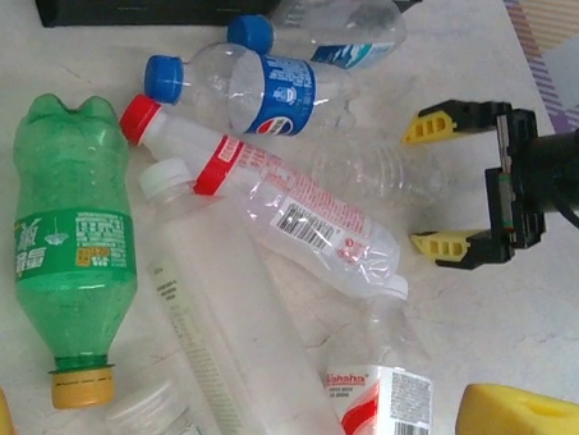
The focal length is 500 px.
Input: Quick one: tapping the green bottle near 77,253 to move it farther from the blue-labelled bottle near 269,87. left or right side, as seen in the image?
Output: right
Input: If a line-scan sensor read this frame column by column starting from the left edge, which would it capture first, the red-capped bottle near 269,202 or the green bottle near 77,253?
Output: the green bottle
